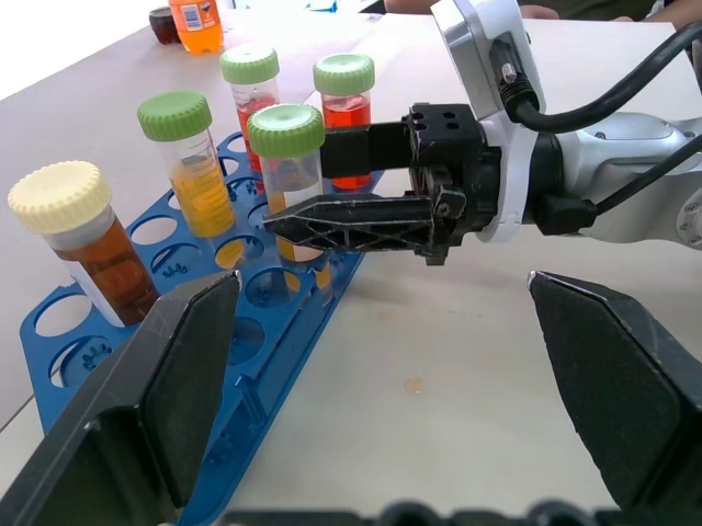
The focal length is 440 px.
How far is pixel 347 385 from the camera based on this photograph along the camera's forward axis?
232 millimetres

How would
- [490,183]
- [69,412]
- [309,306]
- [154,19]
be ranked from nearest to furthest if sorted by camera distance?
[69,412] < [490,183] < [309,306] < [154,19]

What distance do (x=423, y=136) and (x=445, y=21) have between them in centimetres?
4.6

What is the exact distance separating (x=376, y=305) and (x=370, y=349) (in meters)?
0.032

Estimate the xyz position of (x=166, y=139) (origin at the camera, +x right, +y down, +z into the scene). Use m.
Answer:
(-0.089, -0.061, 0.211)

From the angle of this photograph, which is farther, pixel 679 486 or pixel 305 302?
pixel 305 302

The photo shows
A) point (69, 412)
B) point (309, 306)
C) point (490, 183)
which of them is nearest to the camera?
point (69, 412)

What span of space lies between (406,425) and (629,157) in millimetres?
160

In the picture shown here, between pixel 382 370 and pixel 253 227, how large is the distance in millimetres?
112

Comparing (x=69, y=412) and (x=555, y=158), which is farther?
(x=555, y=158)

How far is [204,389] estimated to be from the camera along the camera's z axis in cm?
7.9

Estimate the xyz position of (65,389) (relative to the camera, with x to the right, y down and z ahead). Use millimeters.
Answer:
(-125, 56, 191)

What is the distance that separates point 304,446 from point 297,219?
11.0 cm

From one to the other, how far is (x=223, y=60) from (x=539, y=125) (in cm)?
19.0

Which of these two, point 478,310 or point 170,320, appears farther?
point 478,310

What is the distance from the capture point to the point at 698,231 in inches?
7.94

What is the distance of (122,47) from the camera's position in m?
0.689

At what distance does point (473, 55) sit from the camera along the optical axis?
16.3 centimetres

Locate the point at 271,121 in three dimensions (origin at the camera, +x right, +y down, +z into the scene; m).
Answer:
(-0.034, -0.063, 0.190)

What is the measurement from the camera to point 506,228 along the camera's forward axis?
0.198 m

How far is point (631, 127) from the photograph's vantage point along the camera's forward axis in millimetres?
192

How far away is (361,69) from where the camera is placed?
237 mm

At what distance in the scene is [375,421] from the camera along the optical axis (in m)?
0.216
